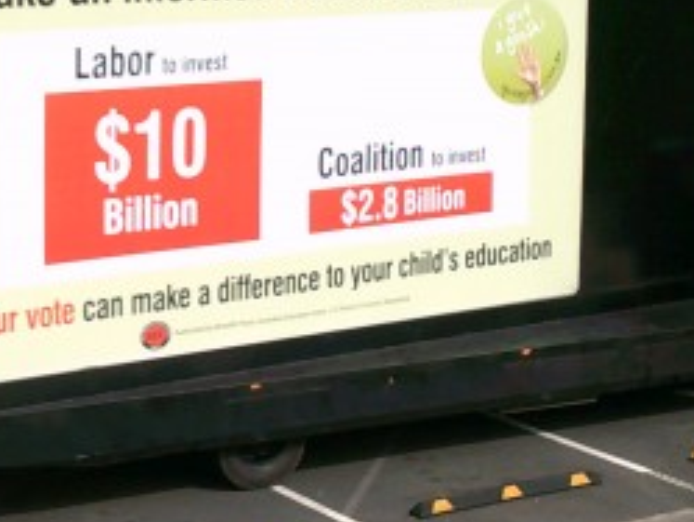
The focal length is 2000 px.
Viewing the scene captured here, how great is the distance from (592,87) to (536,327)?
1642 mm

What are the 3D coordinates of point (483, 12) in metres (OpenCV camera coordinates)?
(0.87, -1.58, 12.65)

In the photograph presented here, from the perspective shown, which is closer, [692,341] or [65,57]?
[65,57]

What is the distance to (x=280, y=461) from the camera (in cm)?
1261

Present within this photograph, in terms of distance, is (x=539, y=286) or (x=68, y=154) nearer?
(x=68, y=154)

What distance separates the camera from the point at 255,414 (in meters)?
12.0

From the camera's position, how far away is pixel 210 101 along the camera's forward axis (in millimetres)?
11549

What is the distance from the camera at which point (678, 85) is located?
13649 mm

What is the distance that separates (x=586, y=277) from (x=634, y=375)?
0.72 m

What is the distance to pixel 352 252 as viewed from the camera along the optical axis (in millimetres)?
12284

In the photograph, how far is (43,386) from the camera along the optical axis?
11228 millimetres

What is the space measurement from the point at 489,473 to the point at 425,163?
7.00 ft

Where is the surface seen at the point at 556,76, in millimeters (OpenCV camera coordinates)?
(1372, -1207, 13080)

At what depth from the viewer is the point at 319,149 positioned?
12060 millimetres

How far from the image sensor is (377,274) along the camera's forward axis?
488 inches

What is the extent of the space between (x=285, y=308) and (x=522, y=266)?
1839 mm

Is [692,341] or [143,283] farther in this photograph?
[692,341]

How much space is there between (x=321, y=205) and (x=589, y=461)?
2756 mm

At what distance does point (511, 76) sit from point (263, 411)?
2.74m

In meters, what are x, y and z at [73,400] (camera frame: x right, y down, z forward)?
(-1.54, 0.78, 11.32)

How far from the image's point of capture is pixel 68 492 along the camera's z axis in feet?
41.4
